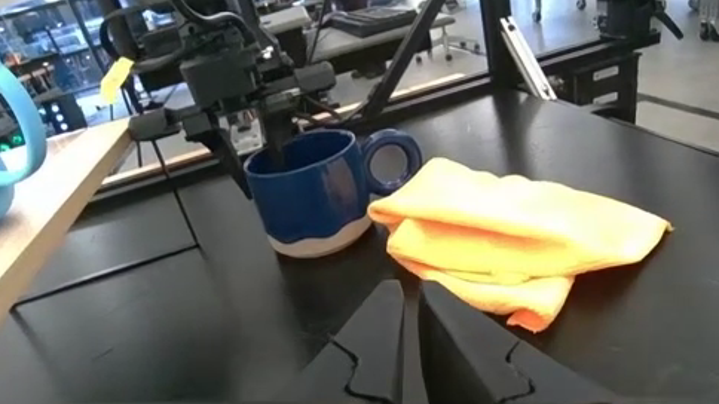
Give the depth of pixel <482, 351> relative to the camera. It's about 70 millimeters away.
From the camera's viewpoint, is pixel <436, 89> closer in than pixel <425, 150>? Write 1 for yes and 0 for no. 0
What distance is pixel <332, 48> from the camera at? 1122 millimeters from the camera.
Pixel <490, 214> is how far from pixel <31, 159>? ~267 millimeters
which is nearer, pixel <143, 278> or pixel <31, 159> Pixel <31, 159>, by the look of it.
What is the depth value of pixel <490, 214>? Pixel <490, 214> sits about 330 millimeters away.
